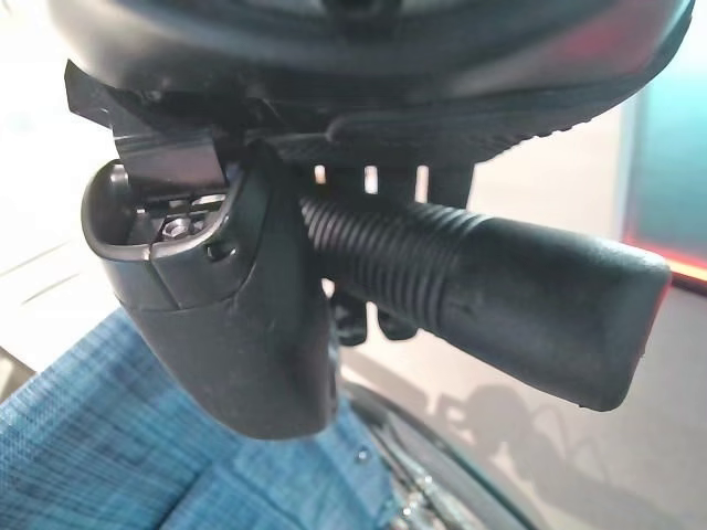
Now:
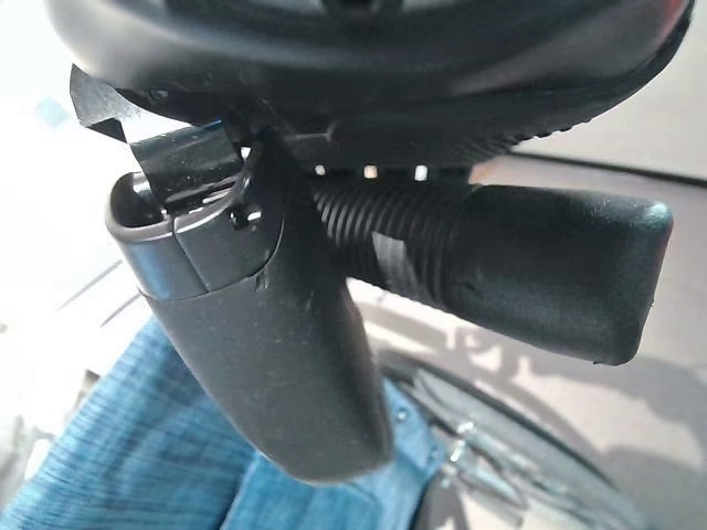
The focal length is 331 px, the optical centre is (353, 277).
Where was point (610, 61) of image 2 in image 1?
on the gripper
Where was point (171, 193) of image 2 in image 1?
moved
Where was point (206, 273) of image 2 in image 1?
moved
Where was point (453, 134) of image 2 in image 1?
on the gripper
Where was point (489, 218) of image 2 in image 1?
on the gripper
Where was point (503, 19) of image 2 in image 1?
on the gripper
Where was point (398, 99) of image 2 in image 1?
on the gripper
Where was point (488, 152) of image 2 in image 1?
on the gripper
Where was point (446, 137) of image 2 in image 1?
on the gripper
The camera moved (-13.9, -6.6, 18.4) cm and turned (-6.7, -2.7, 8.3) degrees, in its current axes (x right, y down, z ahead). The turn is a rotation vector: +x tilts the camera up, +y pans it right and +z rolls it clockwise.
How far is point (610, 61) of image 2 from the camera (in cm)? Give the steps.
Same point in image 1: it moves with the camera, so can't triangulate
Estimated depth: about 5.2 cm
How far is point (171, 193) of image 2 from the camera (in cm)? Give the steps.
Same point in image 1: it moved, so can't triangulate
Estimated depth: about 6.2 cm
